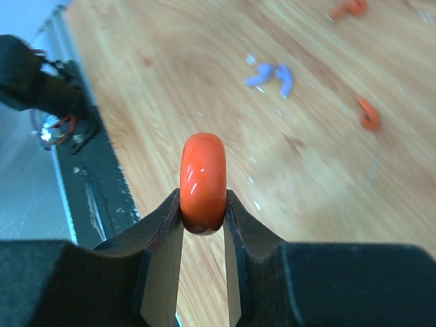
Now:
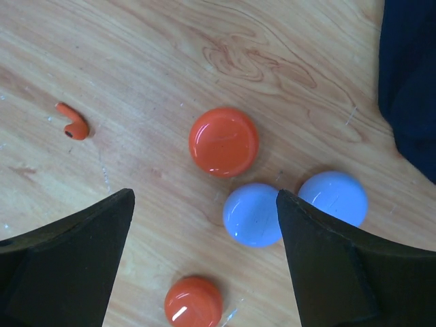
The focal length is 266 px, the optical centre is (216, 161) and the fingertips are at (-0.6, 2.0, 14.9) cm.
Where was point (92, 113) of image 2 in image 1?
[389, 113]
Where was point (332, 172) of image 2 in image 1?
out of view
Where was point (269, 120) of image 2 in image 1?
out of view
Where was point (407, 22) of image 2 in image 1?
out of view
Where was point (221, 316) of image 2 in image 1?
out of view
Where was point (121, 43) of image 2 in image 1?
out of view
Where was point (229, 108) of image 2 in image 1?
out of view
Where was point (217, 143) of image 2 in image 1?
out of view
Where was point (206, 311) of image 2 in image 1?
out of view
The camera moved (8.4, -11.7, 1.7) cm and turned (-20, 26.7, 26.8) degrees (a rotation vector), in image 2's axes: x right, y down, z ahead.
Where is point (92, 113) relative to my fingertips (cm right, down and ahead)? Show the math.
In image 1: (389, 113)
Lens distortion: small
Corrected for the turn = (389, 113) rotated by (20, -26.7, -26.8) degrees = (203, -25)
Parallax in y = -25 - 113 = -138 px
Pixels from centre = -25 - 161 = -186 px
Depth = (focal length · move down - pixels from centre · move ahead) / parallax = (266 · (-11.7) - (-186) · 1.7) / (-138) = (-3112.2 - (-316.2)) / (-138) = -2796 / (-138) = 20.3 cm
Right of the camera = (x - centre x) · depth / focal length = (92 - 216) · 20.3 / 266 = -9.5 cm
Down from the camera = (y - centre y) · depth / focal length = (113 - 161) · 20.3 / 266 = -3.7 cm
From the fingertips = (right, down, depth) - fingertips = (-9.5, -3.7, 20.3) - (-0.6, 2.0, 14.9) = (-8.9, -5.7, 5.4) cm
If I closed now, would that point be between the fingertips? no
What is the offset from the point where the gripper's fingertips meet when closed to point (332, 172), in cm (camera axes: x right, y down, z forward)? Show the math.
In image 1: out of view, so can't triangulate
Estimated depth ≈ 18.9 cm
Right of the camera ≈ 8.4 cm
Down from the camera ≈ 0.8 cm
From the fingertips = (right, down, depth) - fingertips = (8.4, 0.8, 18.9) - (-0.6, 2.0, 14.9) = (9.0, -1.2, 4.0) cm
If I closed now, would that point be between the fingertips? no
